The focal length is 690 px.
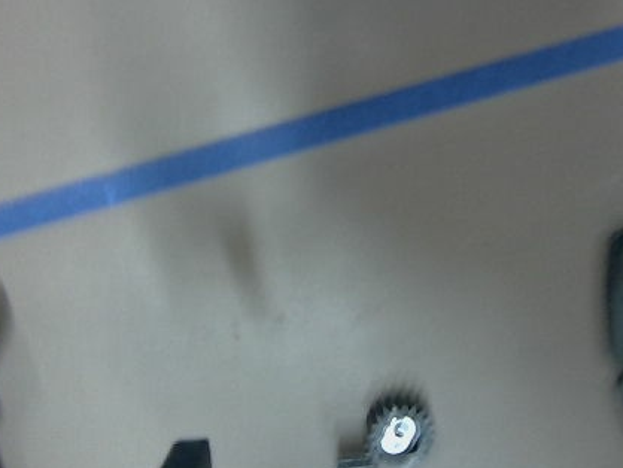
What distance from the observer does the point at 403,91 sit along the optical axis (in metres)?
0.205

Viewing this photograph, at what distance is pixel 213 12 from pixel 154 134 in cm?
4.0

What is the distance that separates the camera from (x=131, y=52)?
206 mm

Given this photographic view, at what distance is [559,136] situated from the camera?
206mm

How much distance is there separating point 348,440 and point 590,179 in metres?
0.115

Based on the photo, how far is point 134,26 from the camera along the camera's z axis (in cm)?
20.4

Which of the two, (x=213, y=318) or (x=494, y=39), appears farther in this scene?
(x=213, y=318)

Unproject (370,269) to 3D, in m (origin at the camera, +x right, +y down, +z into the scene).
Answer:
(0.019, 0.011, 0.218)

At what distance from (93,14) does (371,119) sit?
0.087 meters

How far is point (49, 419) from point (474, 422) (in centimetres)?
13.8

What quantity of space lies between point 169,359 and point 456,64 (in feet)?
0.424

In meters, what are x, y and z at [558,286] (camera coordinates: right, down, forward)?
(0.079, 0.017, 0.217)

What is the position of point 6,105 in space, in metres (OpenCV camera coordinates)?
(-0.090, -0.038, 0.210)

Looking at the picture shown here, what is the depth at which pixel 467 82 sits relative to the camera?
8.02 inches

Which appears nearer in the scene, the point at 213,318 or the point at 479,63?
the point at 479,63

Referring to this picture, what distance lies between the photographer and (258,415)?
0.756ft

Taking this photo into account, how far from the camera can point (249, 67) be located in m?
0.205

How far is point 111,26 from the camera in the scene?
0.671 feet

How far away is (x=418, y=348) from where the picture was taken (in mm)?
223
